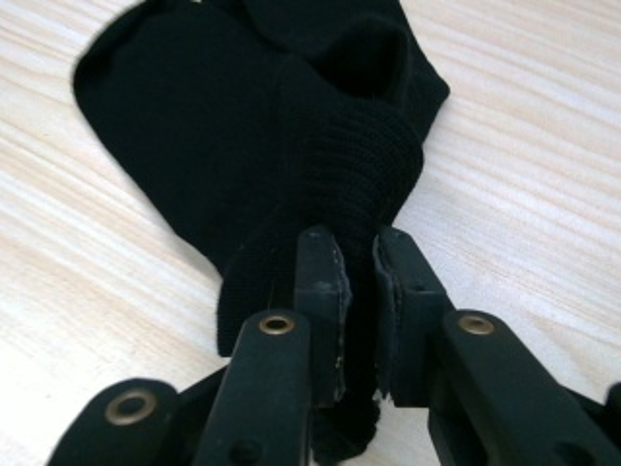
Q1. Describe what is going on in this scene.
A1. A dark gripper reaches in from the bottom of the photo, with its two jaws closed around part of a black knitted item that looks like a sock. The rest of the fabric lies crumpled on a pale surface with a wood-grain look.

Q2. Checking: how far is pixel (563,313) from my camera right now? Round it. Reply in plain English.
A2. I'd say 16 cm.

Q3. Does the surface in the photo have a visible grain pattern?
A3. Yes, light wood-like grain lines run across it.

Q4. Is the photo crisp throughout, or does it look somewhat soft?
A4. It looks somewhat soft, with fine detail slightly blurred.

Q5. Can you measure pixel (511,33) to the black sock located at (224,146)? Round it. Reply in plain English.
A5. 15 cm or so.

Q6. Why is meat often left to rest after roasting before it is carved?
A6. Resting helps the meat hold on to its juices when it is cut.

Q7. whether pixel (35,336) is farther from the viewer than pixel (511,33)
Return a boolean.
A7. False

